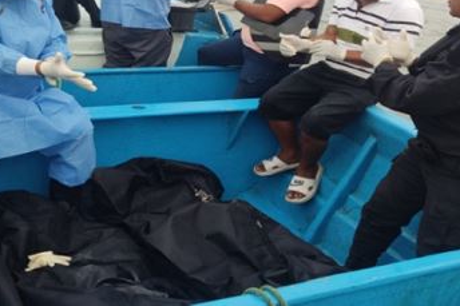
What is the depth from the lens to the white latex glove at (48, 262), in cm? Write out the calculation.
Edge pixels: (27, 263), (72, 257)
True span across the line of sight ≈ 17.6 cm
Span in the image = √((72 − 27)² + (263 − 257)²) = 45 px
Focal length ≈ 530 px
Distance from the camera = focal length × true span / span in the image = 530 × 17.6 / 45 = 207.3 cm
